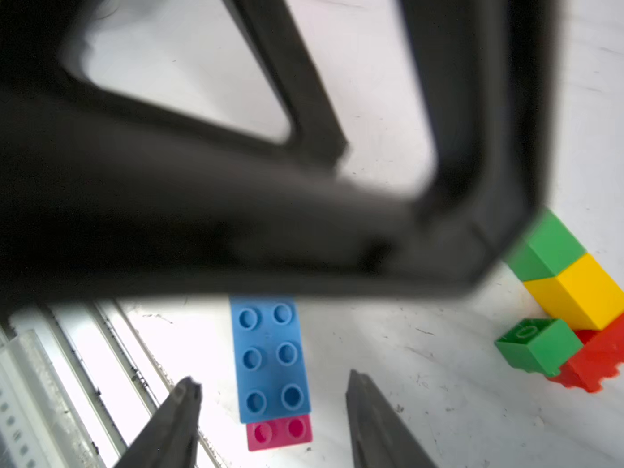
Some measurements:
Question for the scene: gripper goes 24 mm ahead in its facing direction — is the blue brick located at <265, 324> still beyond it?

Yes

Could you estimate how far the green brick located at <540, 343> is from the camera? No need to be exact.

197 mm

